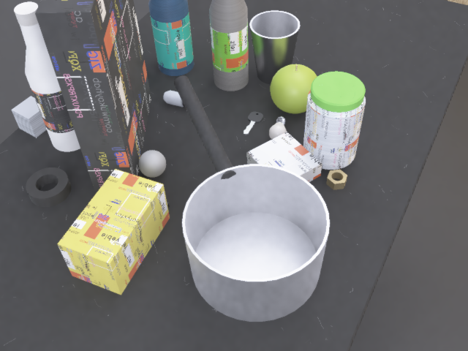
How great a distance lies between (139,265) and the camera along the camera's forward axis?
2.326 feet

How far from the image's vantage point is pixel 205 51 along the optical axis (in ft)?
3.34

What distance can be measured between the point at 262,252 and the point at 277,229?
4.1 cm

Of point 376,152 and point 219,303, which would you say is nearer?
point 219,303

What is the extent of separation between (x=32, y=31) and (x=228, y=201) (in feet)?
1.10

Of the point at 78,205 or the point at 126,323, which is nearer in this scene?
the point at 126,323

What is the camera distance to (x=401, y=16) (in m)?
1.08

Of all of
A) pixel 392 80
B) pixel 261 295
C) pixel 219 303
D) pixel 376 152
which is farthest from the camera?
pixel 392 80

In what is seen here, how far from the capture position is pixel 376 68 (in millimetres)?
969

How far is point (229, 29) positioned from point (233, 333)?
1.503 feet

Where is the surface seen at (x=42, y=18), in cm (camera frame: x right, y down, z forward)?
(-20.4, -16.7, 58.6)

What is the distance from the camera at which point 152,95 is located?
0.94 metres

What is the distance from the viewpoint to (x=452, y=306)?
1321 millimetres

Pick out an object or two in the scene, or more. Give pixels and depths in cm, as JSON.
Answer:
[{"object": "ball", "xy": [152, 163], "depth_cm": 78.4}, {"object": "jar", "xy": [334, 118], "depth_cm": 73.0}]

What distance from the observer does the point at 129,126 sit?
763 mm

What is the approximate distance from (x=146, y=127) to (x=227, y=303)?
362 mm

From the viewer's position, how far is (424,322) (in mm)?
1296

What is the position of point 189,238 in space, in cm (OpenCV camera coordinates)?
(-5.5, 7.7, 66.7)
